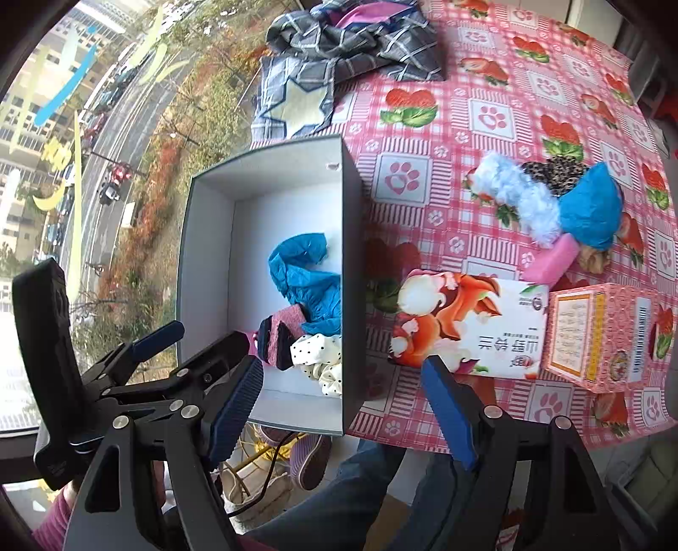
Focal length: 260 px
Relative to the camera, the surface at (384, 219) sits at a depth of 0.307 metres.
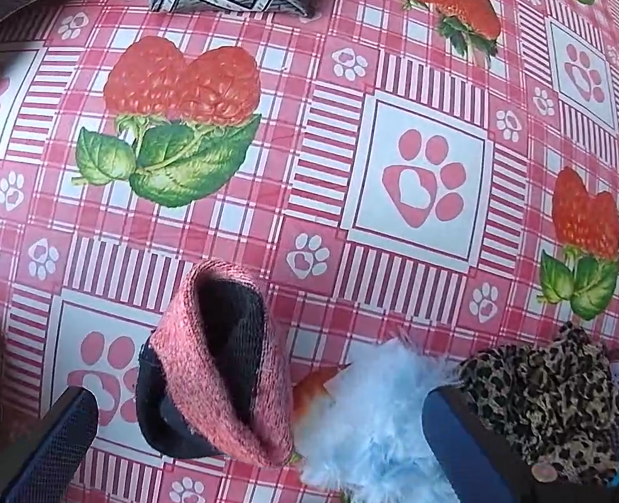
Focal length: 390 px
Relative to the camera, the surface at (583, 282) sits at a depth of 0.193 metres.
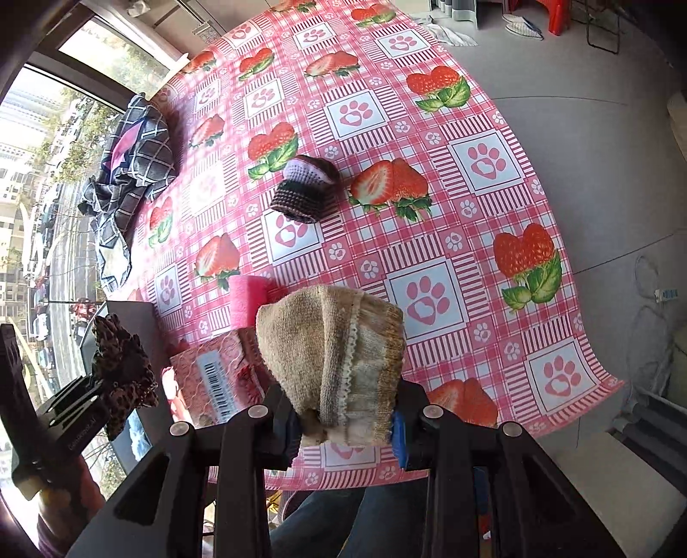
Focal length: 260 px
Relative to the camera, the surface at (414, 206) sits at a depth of 0.266 metres.
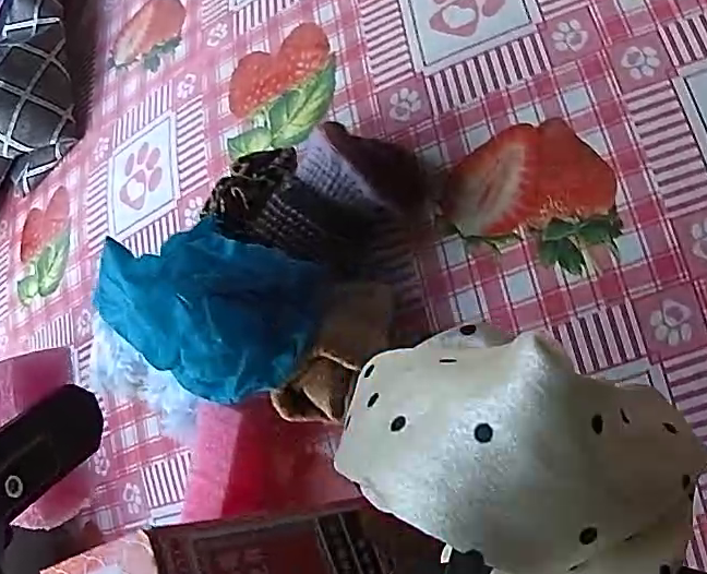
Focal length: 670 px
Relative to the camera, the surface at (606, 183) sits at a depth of 0.289 metres.
